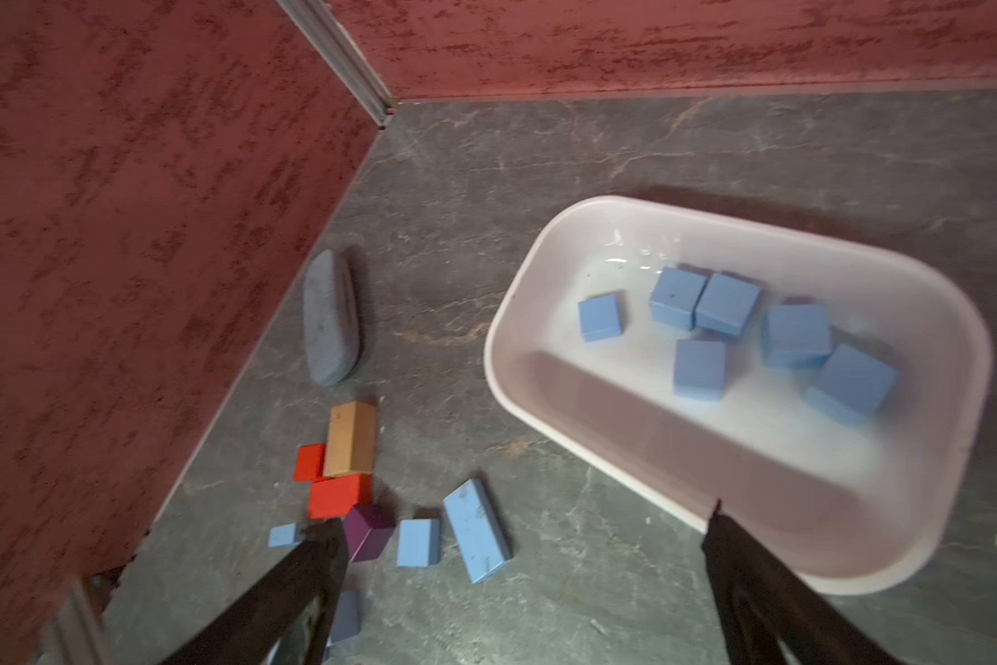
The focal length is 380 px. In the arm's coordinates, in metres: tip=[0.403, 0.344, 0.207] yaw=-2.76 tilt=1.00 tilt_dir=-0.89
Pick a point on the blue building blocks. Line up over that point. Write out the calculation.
Blue building blocks: at (729, 305)
Where the gripper would land: (642, 539)
Offset right in the picture ≈ 0.078 m
Offset up in the picture ≈ 0.128 m
Picture right, in the arm's axes = (cos(yaw), sin(yaw)) = (cos(-2.76), sin(-2.76)) = (-0.928, -0.372)
Picture up, in the arm's axes = (-sin(yaw), cos(yaw)) = (0.372, -0.928)
Move = offset right × picture right + offset up × picture up = 0.078 × (-0.928, -0.372) + 0.128 × (0.372, -0.928) = (-0.025, -0.148) m
Target = tip + move = (0.403, 0.344) + (-0.025, -0.148) = (0.378, 0.196) m
Length of the move = √((-0.025)² + (-0.148)²) = 0.150 m
Lined up to begin with (within 0.02 m)? 0.150 ≥ 0.02, so no
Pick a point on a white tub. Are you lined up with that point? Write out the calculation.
White tub: at (630, 447)
Where the gripper would land: (642, 539)
Offset right in the picture ≈ -0.001 m
Offset up in the picture ≈ 0.054 m
Picture right, in the arm's axes = (cos(yaw), sin(yaw)) = (cos(-2.76), sin(-2.76)) = (-0.928, -0.372)
Picture up, in the arm's axes = (-sin(yaw), cos(yaw)) = (0.372, -0.928)
Move = offset right × picture right + offset up × picture up = -0.001 × (-0.928, -0.372) + 0.054 × (0.372, -0.928) = (0.021, -0.050) m
Target = tip + move = (0.403, 0.344) + (0.021, -0.050) = (0.424, 0.294) m
Length of the move = √(0.021² + (-0.050)²) = 0.054 m
Lined up (within 0.02 m)? 0.054 ≥ 0.02, so no
